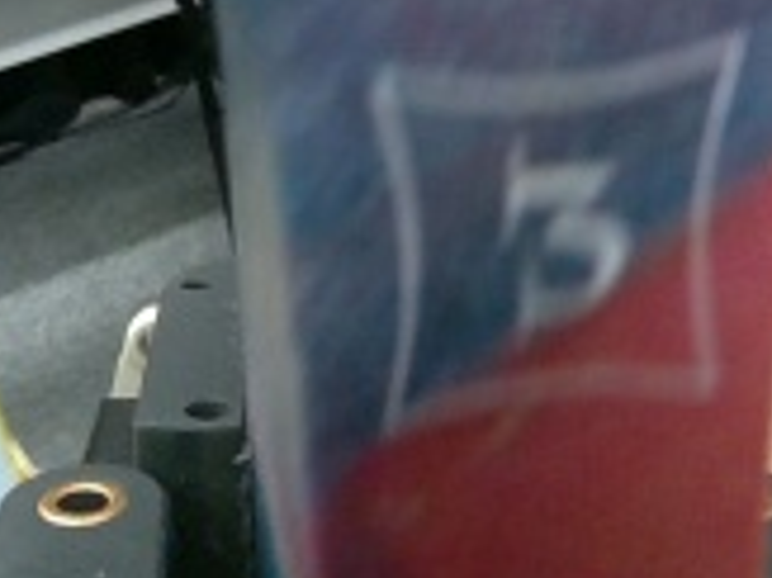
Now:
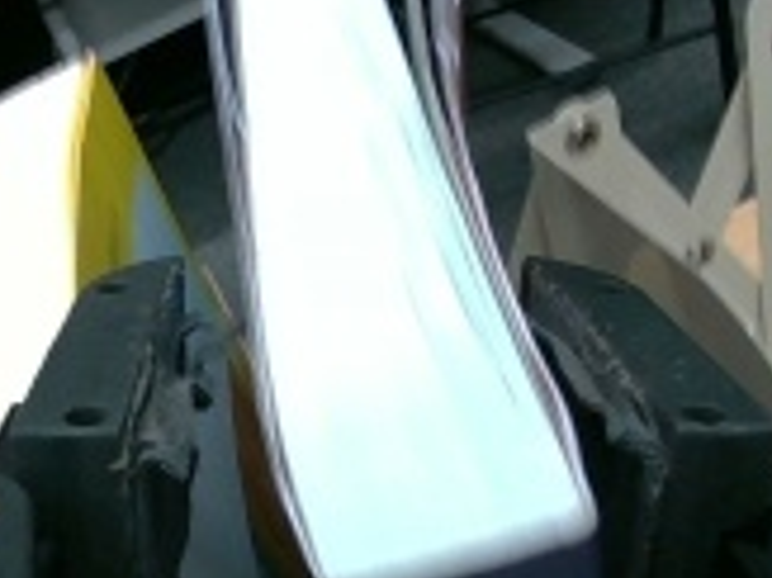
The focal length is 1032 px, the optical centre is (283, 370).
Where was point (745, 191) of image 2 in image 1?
hidden
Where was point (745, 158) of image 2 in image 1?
hidden
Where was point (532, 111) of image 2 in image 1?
hidden
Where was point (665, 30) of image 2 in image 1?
hidden
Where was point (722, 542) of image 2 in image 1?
on the gripper
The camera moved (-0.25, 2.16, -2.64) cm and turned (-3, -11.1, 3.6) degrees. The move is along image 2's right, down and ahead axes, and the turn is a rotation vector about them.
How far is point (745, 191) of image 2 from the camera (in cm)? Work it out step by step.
Match in image 1: hidden, so can't triangulate
Depth by eye ≈ 27.5 cm
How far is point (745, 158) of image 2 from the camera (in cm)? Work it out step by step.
Match in image 1: hidden, so can't triangulate
Depth by eye ≈ 26.5 cm
